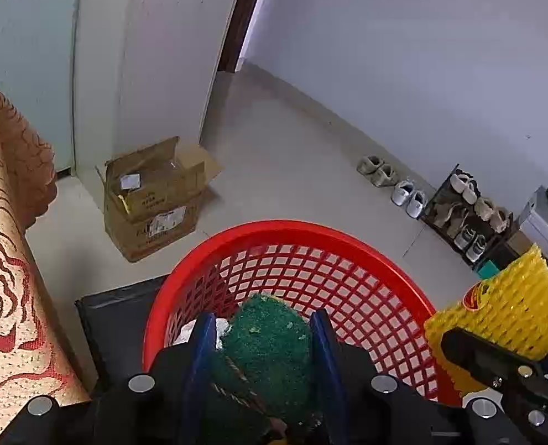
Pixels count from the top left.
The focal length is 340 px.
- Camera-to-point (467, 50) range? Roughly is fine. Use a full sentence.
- Looking through the camera, point (467, 50) is about 1.28 m away.
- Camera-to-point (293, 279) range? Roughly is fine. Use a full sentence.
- Looking through the camera, point (293, 279) is about 0.27 m away.
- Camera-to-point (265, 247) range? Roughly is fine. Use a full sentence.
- Looking through the camera, point (265, 247) is about 0.24 m away.
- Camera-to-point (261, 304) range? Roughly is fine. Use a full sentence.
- Looking through the camera, point (261, 304) is about 0.11 m away.
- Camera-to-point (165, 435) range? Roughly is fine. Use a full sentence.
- Looking through the camera, point (165, 435) is about 0.06 m away.
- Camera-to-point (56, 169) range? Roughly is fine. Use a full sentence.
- Looking through the camera, point (56, 169) is about 0.99 m away.
